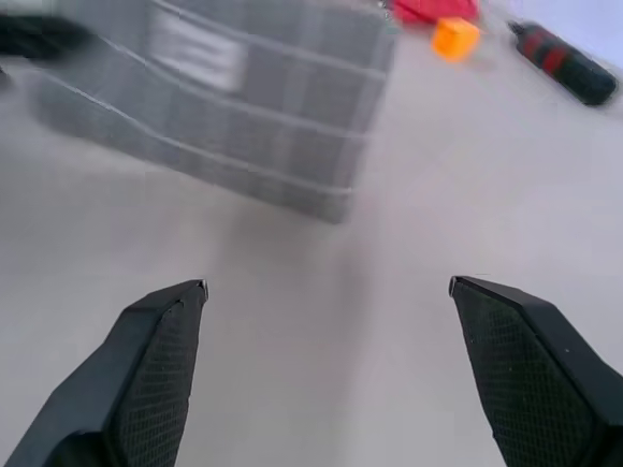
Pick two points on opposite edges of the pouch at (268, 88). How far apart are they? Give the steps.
True size ≈ 16.5 cm
Opposite edges: (95, 37), (371, 119)
Size in pixels = sqrt((371 - 95)^2 + (119 - 37)^2) = 288 px
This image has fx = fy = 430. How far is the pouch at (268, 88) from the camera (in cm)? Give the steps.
Distance = focal length * true size / size in pixels = 430 * 16.5 / 288 = 24.6 cm
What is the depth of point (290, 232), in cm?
26.8
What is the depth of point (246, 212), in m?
0.274
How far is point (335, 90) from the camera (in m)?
0.224
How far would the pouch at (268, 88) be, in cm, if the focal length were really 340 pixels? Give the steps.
Distance = focal length * true size / size in pixels = 340 * 16.5 / 288 = 19.5 cm
